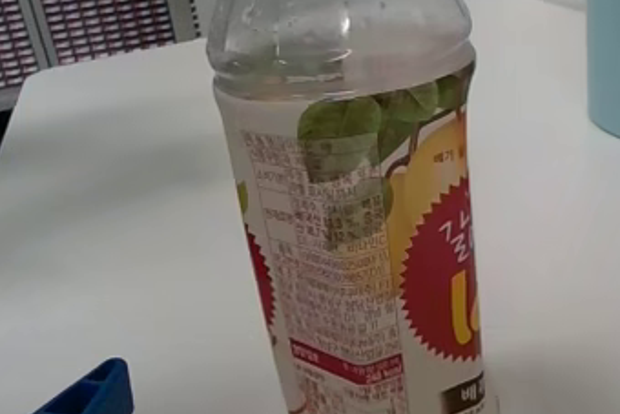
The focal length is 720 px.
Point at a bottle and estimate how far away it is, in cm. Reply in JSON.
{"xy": [341, 77], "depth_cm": 15.5}
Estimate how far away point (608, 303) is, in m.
0.308
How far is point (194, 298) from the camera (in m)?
0.344
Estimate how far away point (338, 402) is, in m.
0.196
